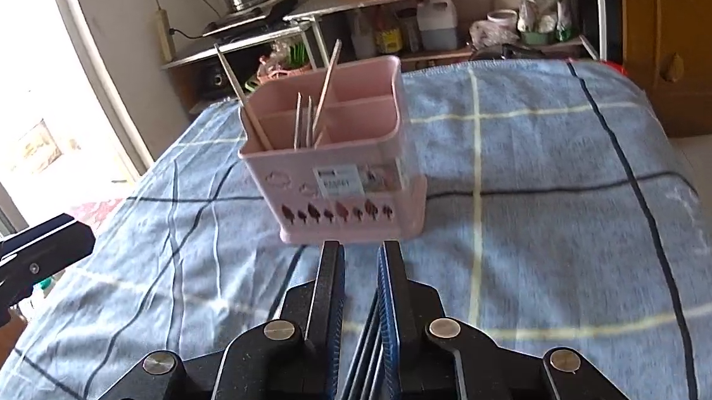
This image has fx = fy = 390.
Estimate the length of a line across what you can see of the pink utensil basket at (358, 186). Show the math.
True size ≈ 17.2 cm
Edges: (311, 72), (349, 242)
Size in pixels = √((349 - 311)² + (242 - 72)²) = 174 px
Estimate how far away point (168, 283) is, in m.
0.372
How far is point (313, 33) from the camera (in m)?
1.365
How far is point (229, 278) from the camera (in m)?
0.362
